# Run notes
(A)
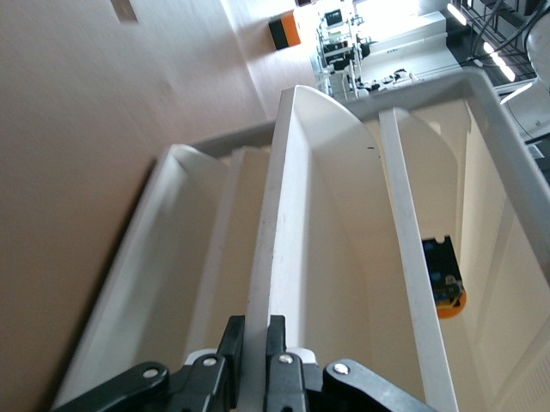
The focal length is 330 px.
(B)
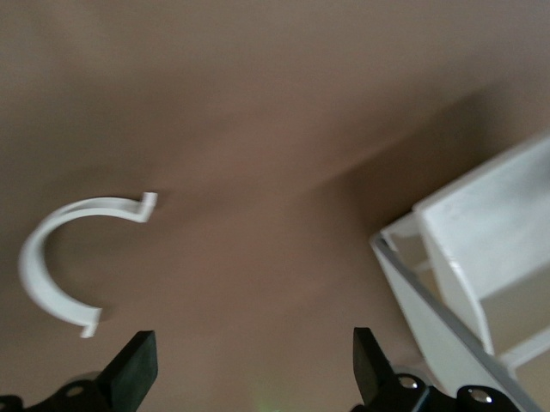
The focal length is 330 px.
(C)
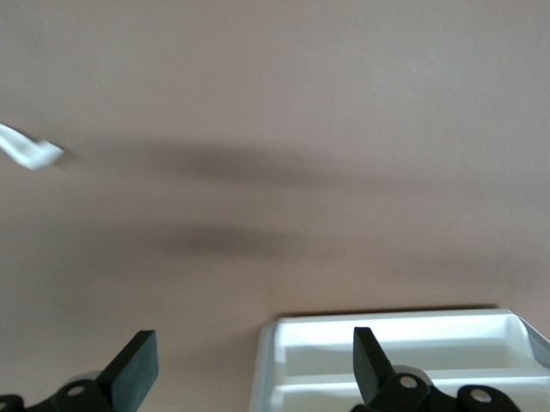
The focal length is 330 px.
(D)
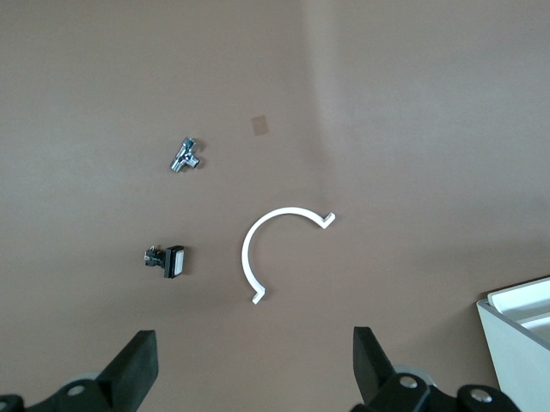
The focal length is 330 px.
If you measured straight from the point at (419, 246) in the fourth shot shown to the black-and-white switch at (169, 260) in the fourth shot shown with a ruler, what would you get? Roughly 42.1 cm
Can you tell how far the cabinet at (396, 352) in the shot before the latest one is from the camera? Roughly 36.8 cm
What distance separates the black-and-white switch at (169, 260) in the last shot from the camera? Roughly 54.7 cm
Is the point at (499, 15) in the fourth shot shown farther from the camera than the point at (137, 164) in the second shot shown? Yes
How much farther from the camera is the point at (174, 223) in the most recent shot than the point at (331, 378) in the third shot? 26.5 cm
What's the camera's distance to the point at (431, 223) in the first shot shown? Roughly 36.2 cm
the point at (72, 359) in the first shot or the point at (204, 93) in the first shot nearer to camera The point at (72, 359) in the first shot
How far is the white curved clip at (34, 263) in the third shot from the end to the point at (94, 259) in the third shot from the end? Roughly 5.7 cm
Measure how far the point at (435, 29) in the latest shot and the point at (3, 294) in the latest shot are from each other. Roughly 87.2 cm
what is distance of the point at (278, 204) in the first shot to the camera Roughly 18.4 cm
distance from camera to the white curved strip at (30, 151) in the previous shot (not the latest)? Roughly 33.0 cm
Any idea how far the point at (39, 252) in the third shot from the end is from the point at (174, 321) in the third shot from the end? Roughly 18.3 cm
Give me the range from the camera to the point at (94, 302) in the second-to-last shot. Roughly 38.8 cm
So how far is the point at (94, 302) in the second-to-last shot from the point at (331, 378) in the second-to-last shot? Roughly 28.0 cm
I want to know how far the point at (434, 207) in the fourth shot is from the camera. Roughly 55.8 cm
